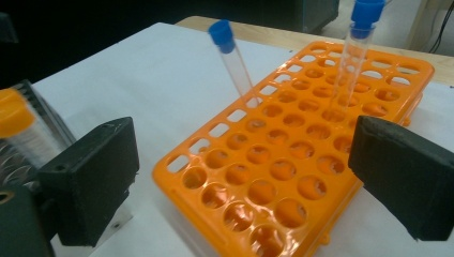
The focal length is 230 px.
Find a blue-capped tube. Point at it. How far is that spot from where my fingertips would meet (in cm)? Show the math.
Where the fingertips would meet: at (245, 142), depth ≈ 11.2 cm
Blue-capped tube: at (220, 30), depth ≈ 16.0 cm
Ahead = object depth − fingertip depth = 16.0 − 11.2 = 4.8 cm
Right of the fingertips ≈ -1.3 cm
Down from the fingertips ≈ -7.4 cm
Total distance = √(ahead² + right² + down²) = √(4.8² + (-1.3)² + (-7.4)²) = 8.9 cm
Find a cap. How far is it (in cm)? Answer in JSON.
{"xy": [16, 115], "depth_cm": 13.0}
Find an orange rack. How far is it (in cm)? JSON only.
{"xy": [256, 178], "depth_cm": 16.0}
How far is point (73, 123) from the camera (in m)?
0.342
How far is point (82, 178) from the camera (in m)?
0.062
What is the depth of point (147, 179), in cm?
24.2
